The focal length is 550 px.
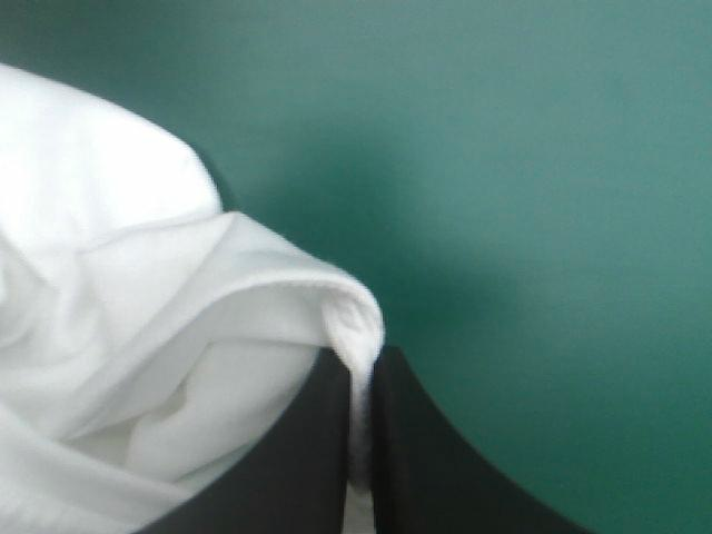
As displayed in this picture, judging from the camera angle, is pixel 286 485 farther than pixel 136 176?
No

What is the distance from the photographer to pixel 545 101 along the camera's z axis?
0.516 feet

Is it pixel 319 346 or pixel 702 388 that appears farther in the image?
pixel 702 388

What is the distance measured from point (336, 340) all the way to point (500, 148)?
0.08 metres

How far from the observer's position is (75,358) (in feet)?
0.47

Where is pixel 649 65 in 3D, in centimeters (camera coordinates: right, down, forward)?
(8.2, -4.9, 15.5)

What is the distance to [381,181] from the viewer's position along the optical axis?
0.533 feet

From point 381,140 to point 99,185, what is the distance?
7.8 centimetres

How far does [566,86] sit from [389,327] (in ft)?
0.29

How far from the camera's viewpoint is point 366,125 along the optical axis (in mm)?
159

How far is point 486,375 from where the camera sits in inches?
6.80

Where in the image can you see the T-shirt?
(146, 335)

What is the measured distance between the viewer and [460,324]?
0.17 m

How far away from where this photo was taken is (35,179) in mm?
145

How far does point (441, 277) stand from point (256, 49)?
0.09 m

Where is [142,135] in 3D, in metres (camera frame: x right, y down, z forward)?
(-0.058, -0.029, 0.153)

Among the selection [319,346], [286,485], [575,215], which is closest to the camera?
[286,485]

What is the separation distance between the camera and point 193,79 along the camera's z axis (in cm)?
15.7
